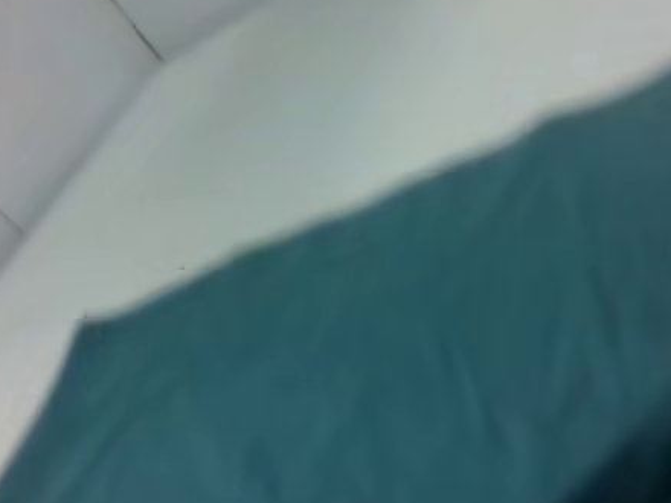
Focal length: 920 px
Is the distance from the camera to the spot at x=450, y=279 greater than the distance to the spot at x=615, y=310? Format: JSON
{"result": true}
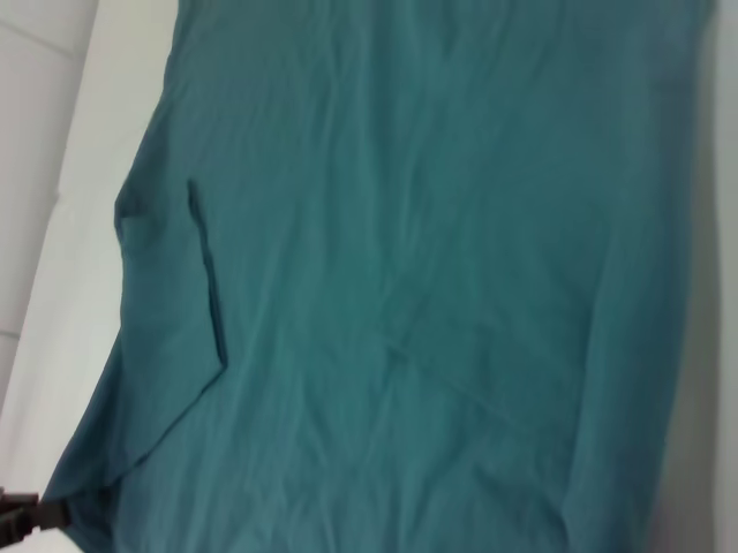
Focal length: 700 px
Is the distance from the camera to the spot at x=165, y=157 greater than the distance to the spot at x=381, y=502? Format: JSON
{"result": true}
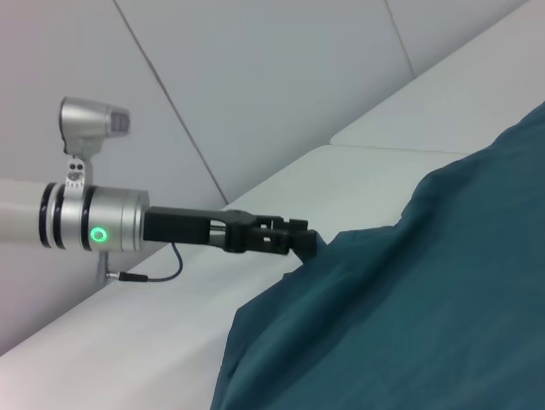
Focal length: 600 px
Is the distance from the camera to the spot at x=324, y=335 greater than the distance to the spot at x=542, y=357? Format: JSON
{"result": true}
